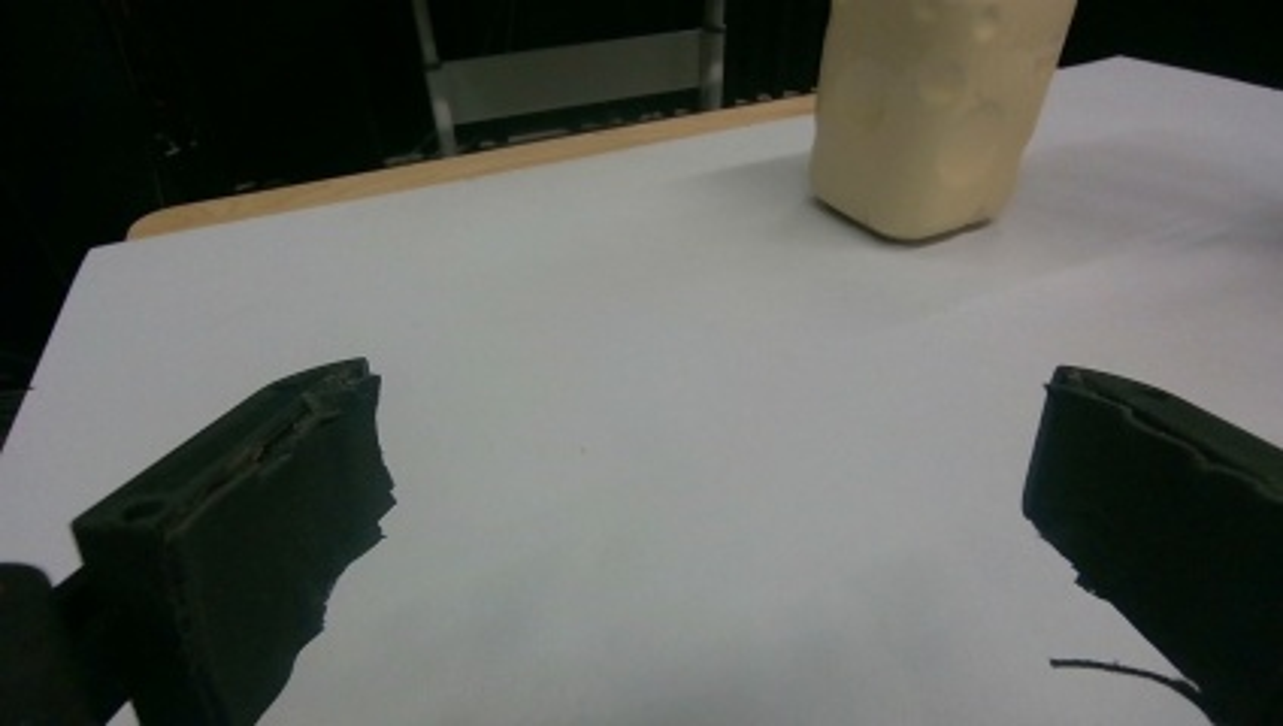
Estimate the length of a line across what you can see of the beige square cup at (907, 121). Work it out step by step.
Actual size: about 9.9 cm
Edge pixels: (815, 121), (1036, 121)
Size in pixels = 1036 - 815 = 221 px
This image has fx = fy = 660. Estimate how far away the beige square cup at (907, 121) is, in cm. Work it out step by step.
Distance = focal length * actual size / size in pixels = 660 * 9.9 / 221 = 29.6 cm
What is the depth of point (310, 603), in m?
0.073
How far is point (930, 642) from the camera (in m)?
0.162
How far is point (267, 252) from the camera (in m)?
0.332
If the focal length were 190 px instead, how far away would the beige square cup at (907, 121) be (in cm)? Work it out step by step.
Distance = focal length * actual size / size in pixels = 190 * 9.9 / 221 = 8.5 cm
